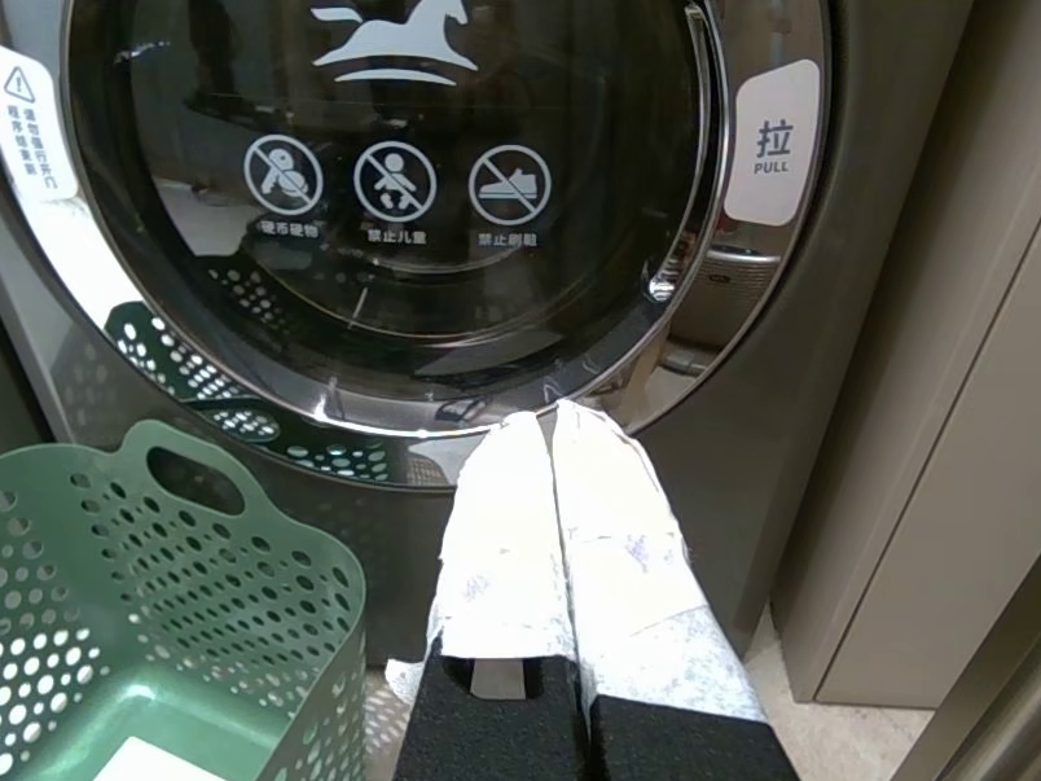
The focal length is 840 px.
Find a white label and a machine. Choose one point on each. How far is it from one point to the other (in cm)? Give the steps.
White label: at (778, 99), depth ≈ 49.1 cm
Machine: at (358, 224), depth ≈ 57.2 cm
Offset across the image ≈ 26.3 cm
Depth offset = 57.2 − 49.1 = 8.1 cm
Distance = √(offset across the image² + depth offset²) = √(26.3² + 8.1²) = 27.5 cm
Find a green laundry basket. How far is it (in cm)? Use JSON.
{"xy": [82, 649], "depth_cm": 86.4}
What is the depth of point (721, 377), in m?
0.633
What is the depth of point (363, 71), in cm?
50.7
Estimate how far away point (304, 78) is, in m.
0.511
